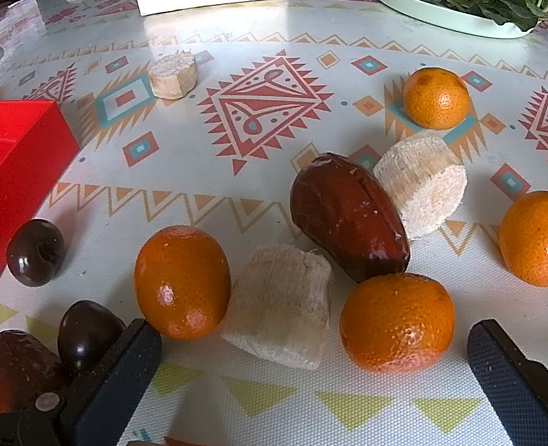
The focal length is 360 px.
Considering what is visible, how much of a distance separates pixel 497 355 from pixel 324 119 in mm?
131

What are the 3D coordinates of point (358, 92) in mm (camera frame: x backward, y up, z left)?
(-183, 70, -45)

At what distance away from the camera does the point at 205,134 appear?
17.2 centimetres

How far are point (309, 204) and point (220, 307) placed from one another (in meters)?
0.042

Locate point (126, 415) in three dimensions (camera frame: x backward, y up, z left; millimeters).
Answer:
(-83, -51, 41)

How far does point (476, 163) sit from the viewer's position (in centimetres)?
14.7

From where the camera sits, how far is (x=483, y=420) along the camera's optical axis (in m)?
0.087

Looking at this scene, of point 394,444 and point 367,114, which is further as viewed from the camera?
point 367,114

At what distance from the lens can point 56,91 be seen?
0.732ft

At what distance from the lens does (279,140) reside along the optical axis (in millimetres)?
164

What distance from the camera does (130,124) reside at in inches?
7.25

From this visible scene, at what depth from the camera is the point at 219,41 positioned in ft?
0.761

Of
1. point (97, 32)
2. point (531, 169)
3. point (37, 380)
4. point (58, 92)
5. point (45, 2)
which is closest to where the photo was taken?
point (37, 380)

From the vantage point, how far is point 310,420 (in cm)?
9.6

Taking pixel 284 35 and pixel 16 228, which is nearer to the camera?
pixel 16 228

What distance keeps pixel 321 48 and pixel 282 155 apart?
102 mm

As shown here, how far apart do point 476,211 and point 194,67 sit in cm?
16.1

